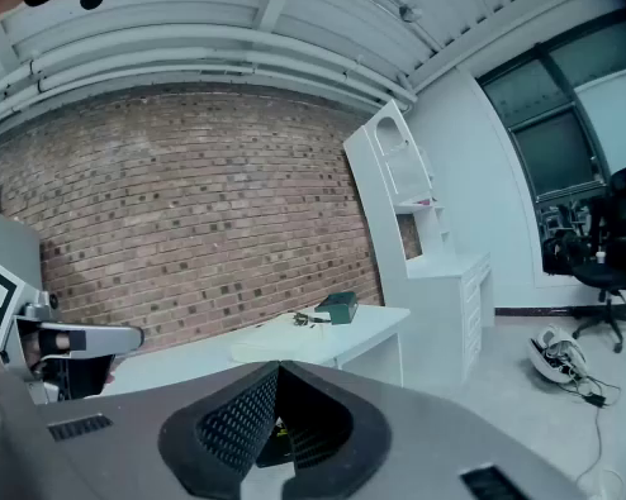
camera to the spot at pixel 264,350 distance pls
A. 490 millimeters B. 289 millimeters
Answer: A.
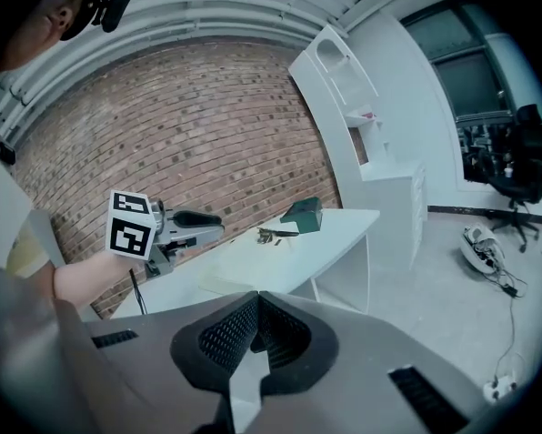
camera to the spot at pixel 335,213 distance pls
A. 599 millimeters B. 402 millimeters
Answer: A.
